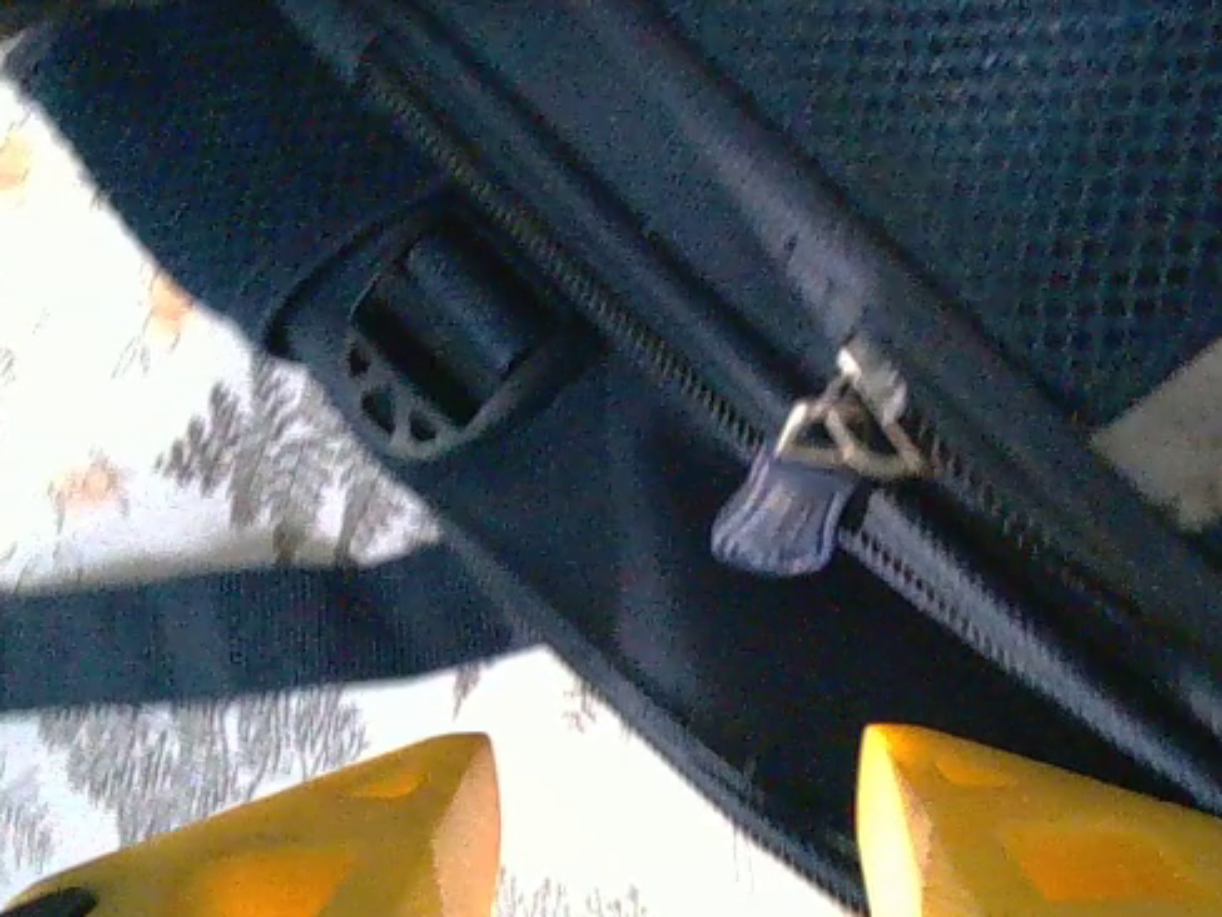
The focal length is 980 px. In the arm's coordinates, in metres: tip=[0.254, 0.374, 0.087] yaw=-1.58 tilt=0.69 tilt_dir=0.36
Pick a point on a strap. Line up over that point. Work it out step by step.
Strap: at (406, 617)
Where the gripper would land: (798, 707)
Offset right in the picture ≈ -0.071 m
Offset up in the picture ≈ 0.014 m
Picture right, in the arm's axes = (cos(yaw), sin(yaw)) = (cos(-1.58), sin(-1.58)) = (-0.009, -1.000)
Picture up, in the arm's axes = (-sin(yaw), cos(yaw)) = (1.000, -0.009)
Move = offset right × picture right + offset up × picture up = -0.071 × (-0.009, -1.000) + 0.014 × (1.000, -0.009) = (0.015, 0.071) m
Target = tip + move = (0.254, 0.374) + (0.015, 0.071) = (0.269, 0.445) m
Length of the move = √(0.015² + 0.071²) = 0.073 m
Lined up before moving (within 0.02 m)? 0.073 ≥ 0.02, so no
